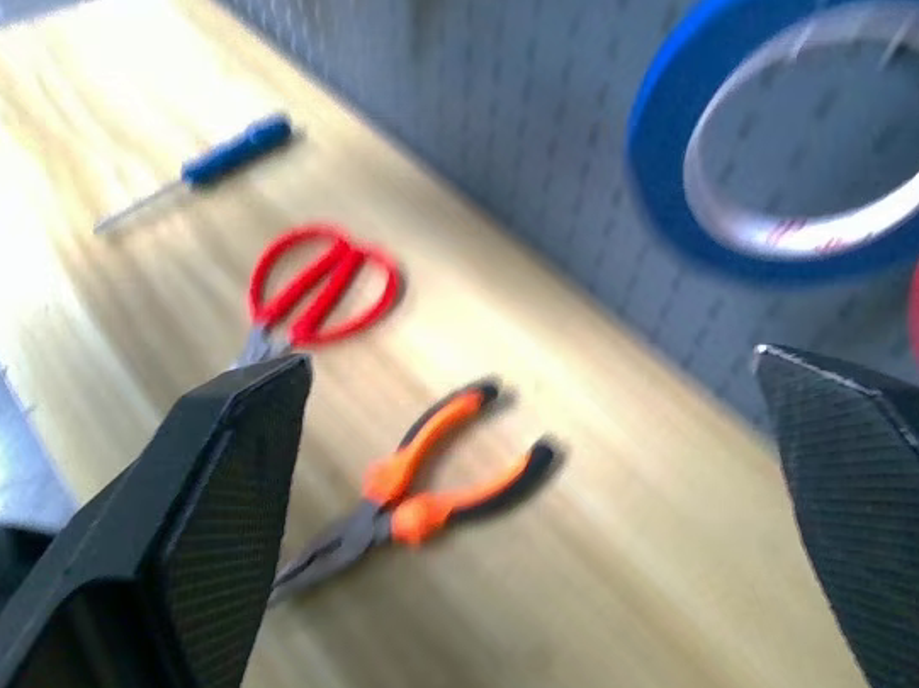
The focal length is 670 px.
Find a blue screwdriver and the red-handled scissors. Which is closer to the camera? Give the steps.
Blue screwdriver: pixel (267, 133), depth ≈ 48.3 cm
Red-handled scissors: pixel (320, 282), depth ≈ 41.8 cm
Depths: 41.8 < 48.3
Closer: red-handled scissors
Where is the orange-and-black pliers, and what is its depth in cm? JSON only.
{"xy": [391, 515], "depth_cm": 32.8}
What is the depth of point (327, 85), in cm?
55.2
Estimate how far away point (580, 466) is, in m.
0.35
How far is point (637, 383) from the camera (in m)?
0.38
